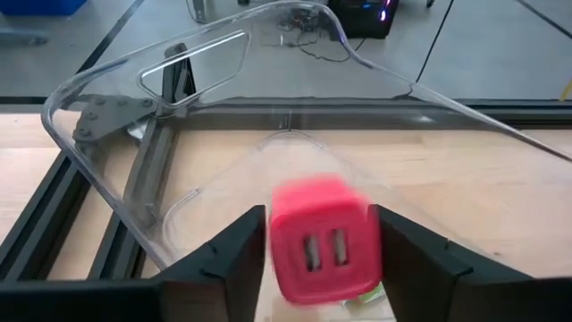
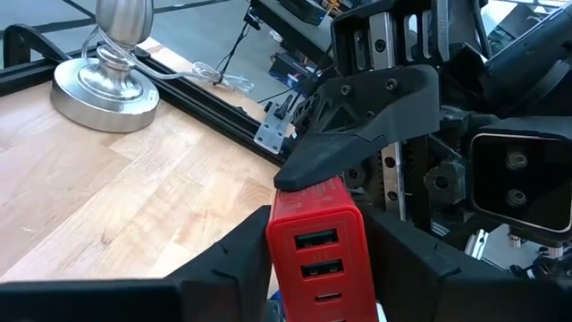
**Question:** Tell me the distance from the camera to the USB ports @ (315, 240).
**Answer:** Roughly 8.3 cm

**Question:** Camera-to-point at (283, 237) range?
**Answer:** Roughly 8.2 cm

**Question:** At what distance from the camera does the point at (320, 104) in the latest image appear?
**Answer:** Roughly 15.8 cm

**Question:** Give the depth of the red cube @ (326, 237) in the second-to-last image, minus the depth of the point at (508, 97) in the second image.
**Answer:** -9.0 cm

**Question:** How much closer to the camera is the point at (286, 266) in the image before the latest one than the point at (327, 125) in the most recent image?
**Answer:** 5.3 cm

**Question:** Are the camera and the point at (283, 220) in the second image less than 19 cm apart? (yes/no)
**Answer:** Yes

